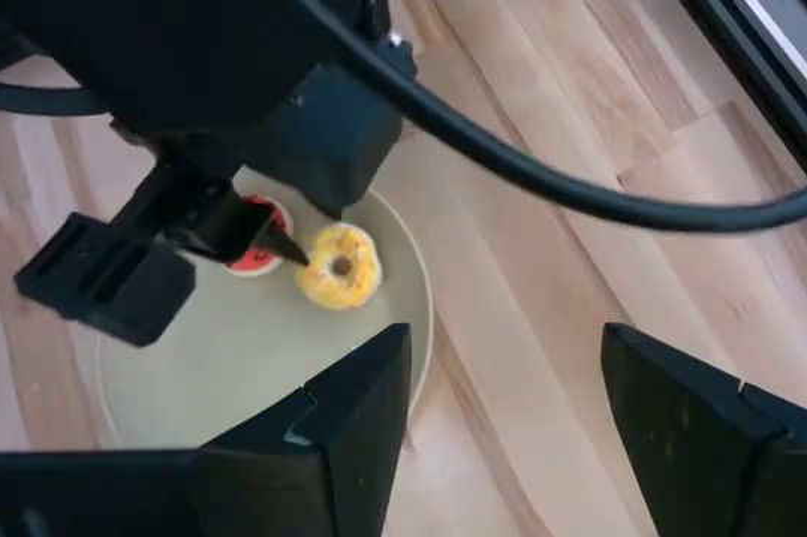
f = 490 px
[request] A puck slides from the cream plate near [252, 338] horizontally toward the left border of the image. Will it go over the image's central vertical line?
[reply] no
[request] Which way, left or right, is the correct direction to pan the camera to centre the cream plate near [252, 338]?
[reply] left
